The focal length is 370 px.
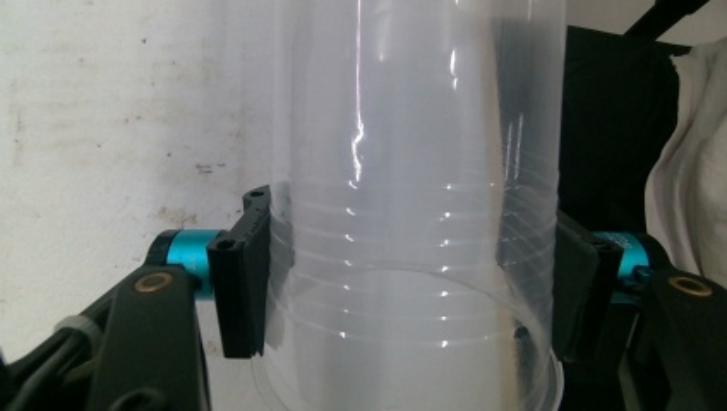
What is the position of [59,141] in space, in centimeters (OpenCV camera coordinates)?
(-16.6, -3.5, 20.1)

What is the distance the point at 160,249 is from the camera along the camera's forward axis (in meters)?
0.082

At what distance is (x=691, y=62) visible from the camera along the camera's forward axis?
37.7 centimetres

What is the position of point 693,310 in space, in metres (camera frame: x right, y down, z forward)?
(0.054, 0.017, 0.061)

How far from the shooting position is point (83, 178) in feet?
0.656

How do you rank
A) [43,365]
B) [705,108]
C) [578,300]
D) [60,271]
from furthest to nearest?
[705,108] → [60,271] → [578,300] → [43,365]

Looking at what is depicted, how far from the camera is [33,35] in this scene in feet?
0.678

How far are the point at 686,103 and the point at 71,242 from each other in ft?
1.677

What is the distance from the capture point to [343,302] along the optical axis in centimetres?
8.6

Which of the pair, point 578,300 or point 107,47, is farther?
point 107,47

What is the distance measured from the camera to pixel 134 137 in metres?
0.205

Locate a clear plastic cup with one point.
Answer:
(412, 172)

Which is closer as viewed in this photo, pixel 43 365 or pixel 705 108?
pixel 43 365

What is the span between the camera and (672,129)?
0.363 metres

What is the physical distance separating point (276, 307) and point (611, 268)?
73 millimetres

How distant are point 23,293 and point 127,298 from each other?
18.8cm

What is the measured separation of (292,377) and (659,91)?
0.452 m

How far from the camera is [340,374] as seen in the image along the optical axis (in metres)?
0.084
